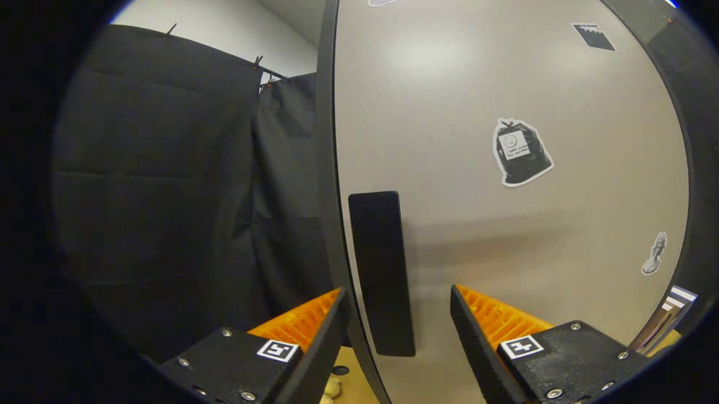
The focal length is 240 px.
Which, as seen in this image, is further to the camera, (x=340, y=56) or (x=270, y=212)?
(x=270, y=212)

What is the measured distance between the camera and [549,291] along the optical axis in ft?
0.404

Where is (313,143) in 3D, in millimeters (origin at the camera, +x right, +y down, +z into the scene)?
(-213, -292, 1032)

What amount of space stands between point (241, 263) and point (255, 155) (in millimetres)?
564

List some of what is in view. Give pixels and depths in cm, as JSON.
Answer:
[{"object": "dark handle", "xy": [382, 273], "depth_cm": 14.7}, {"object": "pale cabinet door", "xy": [507, 83], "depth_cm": 12.4}]

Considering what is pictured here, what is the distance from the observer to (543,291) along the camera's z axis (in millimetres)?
125

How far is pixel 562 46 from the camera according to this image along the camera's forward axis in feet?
0.325

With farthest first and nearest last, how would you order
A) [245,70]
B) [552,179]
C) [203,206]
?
[245,70] > [203,206] > [552,179]

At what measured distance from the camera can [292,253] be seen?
0.940m

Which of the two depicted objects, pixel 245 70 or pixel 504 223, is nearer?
pixel 504 223

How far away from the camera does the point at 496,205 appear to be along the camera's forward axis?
13.5cm

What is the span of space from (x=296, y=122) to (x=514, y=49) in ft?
3.587

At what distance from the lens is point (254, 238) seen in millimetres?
957

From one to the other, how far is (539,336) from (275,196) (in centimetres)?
103.4

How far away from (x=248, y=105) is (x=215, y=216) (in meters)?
0.678

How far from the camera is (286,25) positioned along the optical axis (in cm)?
178.9

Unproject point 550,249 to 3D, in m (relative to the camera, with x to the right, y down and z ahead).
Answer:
(0.127, 0.041, 0.123)

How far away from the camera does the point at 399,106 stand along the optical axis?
0.150 meters
